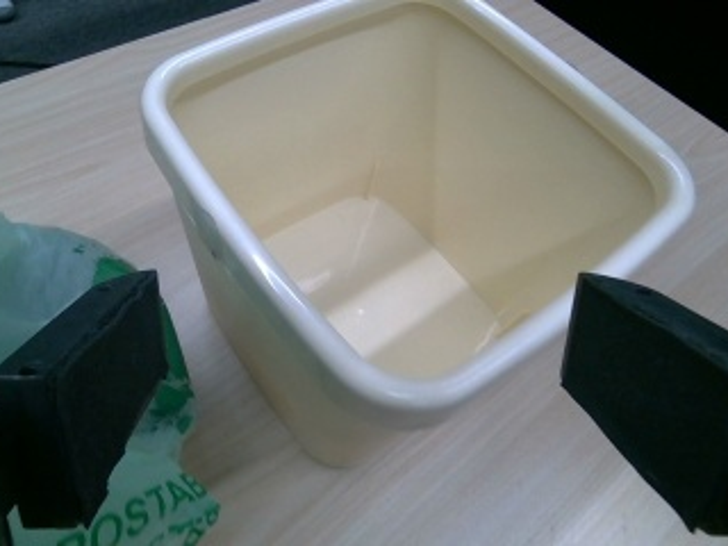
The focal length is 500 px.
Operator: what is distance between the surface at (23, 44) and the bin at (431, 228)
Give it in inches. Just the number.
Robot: 58.3
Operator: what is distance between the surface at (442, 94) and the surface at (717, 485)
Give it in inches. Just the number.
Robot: 9.1
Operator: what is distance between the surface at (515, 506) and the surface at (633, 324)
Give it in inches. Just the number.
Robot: 8.5
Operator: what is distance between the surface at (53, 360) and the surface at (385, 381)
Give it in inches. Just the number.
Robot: 3.2
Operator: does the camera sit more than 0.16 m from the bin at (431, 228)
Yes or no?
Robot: yes
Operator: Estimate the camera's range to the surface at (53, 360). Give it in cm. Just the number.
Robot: 6.0
